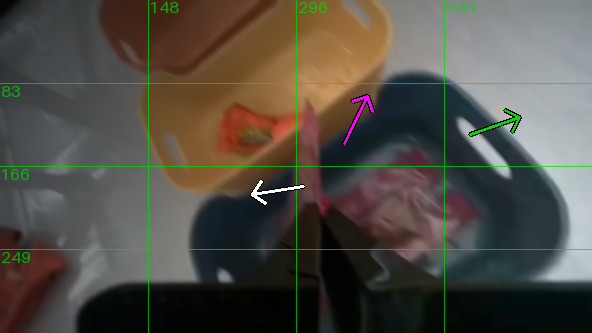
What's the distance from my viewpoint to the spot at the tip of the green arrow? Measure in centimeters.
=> 17.9
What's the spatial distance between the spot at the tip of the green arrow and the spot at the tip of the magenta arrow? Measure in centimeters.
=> 9.5
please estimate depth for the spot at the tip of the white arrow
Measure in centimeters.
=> 17.9
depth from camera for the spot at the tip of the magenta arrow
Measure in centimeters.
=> 16.9
